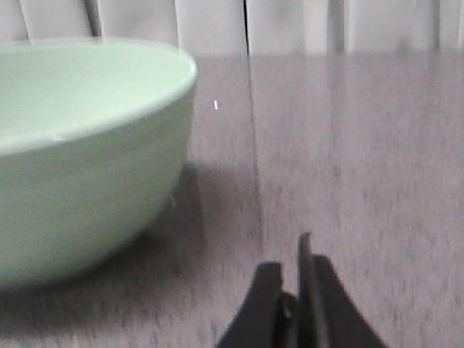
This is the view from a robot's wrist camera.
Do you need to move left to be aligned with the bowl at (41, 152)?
yes

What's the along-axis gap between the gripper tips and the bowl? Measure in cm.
approximately 12.4 cm

